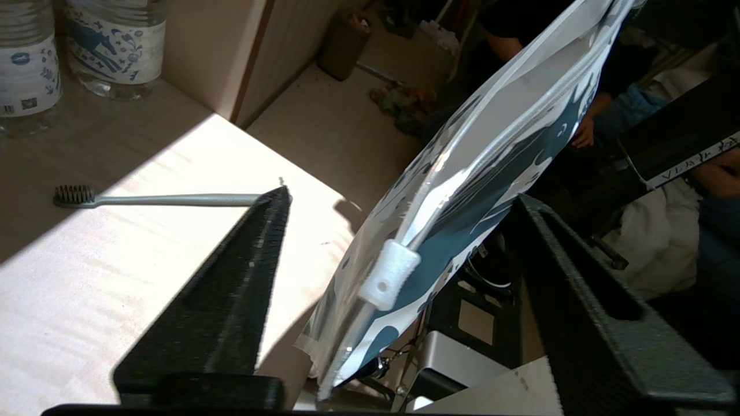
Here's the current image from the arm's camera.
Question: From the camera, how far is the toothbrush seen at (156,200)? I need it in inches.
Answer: 11.7 in.

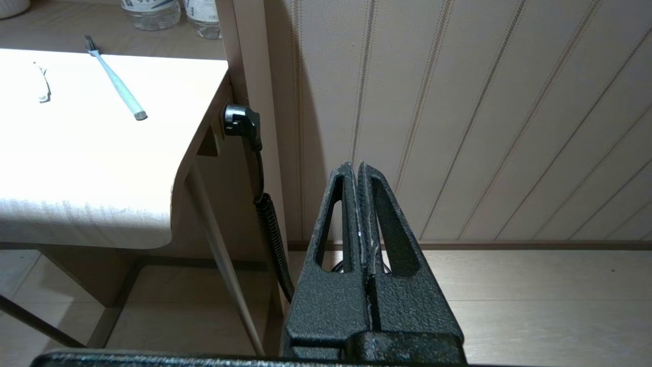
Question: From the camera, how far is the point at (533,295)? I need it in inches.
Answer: 41.7 in.

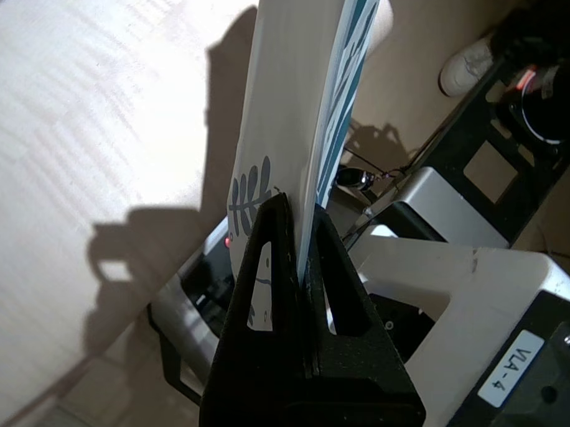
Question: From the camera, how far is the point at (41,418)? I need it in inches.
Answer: 10.3 in.

